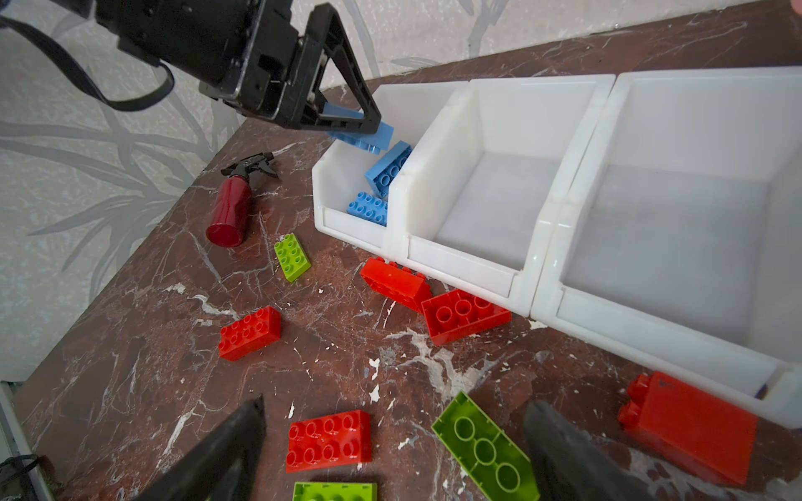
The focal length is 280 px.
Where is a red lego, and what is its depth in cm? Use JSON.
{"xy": [330, 441], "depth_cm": 21.4}
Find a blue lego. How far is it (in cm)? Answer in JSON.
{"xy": [371, 143], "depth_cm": 23.2}
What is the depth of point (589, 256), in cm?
22.6
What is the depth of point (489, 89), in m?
0.269
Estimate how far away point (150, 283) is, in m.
0.468
